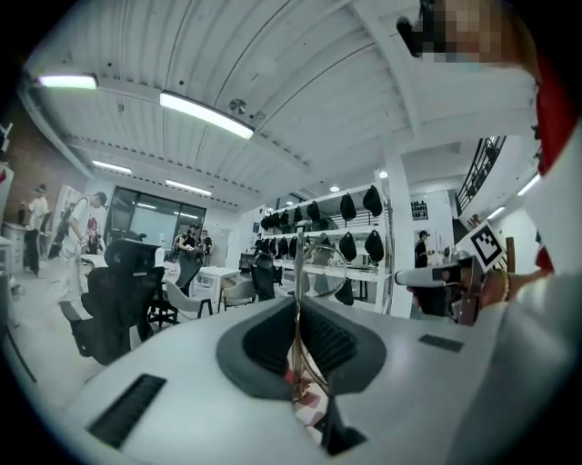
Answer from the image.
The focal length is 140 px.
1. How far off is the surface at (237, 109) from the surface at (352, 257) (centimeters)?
It's about 184.3 centimeters.
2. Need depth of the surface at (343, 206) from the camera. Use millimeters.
Around 1296 millimeters.
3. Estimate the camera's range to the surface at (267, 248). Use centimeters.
About 217.5 centimeters from the camera.
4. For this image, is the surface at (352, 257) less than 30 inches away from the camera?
no
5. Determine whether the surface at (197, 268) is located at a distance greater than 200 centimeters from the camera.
no
